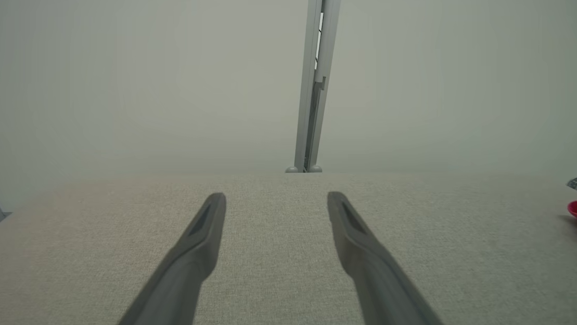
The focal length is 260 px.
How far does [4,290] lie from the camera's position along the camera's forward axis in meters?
0.221

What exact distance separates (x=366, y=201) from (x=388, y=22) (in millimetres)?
504

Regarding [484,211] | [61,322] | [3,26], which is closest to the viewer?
[61,322]

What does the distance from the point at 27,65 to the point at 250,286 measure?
2.581ft

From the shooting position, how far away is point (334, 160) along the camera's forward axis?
823mm

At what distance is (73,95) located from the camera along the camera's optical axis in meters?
0.638

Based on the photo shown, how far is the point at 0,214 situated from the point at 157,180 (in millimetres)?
778

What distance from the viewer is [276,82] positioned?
0.688 m

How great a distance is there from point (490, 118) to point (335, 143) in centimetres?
48.1

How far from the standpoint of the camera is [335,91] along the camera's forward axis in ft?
2.390

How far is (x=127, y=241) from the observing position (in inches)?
11.50

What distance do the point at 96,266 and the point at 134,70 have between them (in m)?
0.540

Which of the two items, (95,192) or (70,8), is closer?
(95,192)

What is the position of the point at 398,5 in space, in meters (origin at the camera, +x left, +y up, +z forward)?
(-0.269, 0.383, 0.648)

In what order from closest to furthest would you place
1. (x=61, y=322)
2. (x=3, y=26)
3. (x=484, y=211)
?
1. (x=61, y=322)
2. (x=484, y=211)
3. (x=3, y=26)

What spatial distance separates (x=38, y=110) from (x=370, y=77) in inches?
35.18

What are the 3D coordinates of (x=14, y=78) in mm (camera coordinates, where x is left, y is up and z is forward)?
(689, 212, 602)

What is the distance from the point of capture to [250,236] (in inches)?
12.17

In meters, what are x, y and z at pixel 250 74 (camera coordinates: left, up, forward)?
(0.099, 0.227, 0.672)

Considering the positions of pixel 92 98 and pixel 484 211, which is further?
pixel 92 98

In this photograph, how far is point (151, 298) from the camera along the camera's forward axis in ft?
0.182

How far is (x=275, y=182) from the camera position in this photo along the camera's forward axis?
1.488 ft

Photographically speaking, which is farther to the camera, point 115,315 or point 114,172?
point 114,172
